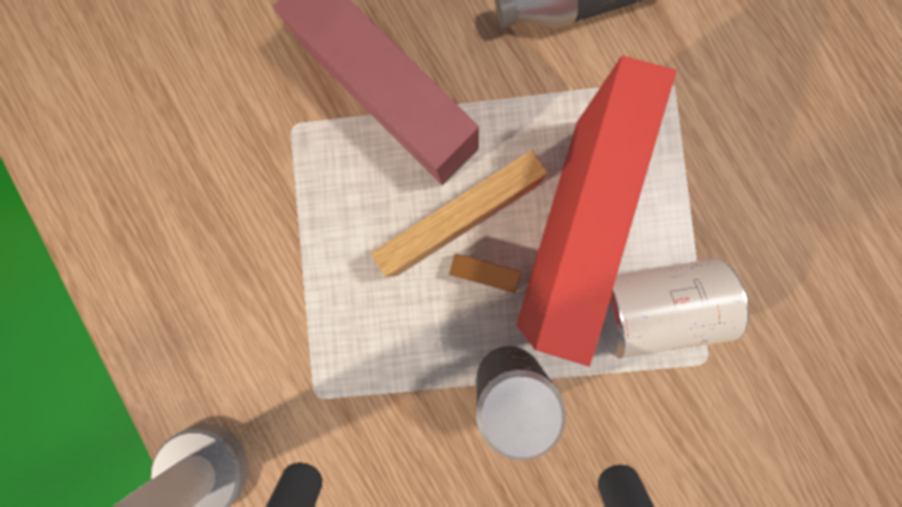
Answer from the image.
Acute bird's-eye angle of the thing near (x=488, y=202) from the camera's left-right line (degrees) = 33
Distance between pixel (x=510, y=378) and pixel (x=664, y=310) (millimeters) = 146
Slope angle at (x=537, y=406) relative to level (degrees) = 0
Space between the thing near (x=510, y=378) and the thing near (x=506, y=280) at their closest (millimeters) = 52
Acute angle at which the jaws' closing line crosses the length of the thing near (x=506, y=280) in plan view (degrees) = 16
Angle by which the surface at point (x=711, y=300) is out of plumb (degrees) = 82
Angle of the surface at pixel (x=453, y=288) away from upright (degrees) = 90
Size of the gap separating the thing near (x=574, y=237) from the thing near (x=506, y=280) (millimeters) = 12
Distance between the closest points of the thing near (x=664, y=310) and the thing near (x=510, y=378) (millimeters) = 62
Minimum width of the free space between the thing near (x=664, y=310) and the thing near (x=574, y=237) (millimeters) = 17
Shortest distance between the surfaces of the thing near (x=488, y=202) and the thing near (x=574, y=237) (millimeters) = 18
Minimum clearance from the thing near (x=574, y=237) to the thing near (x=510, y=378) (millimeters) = 19
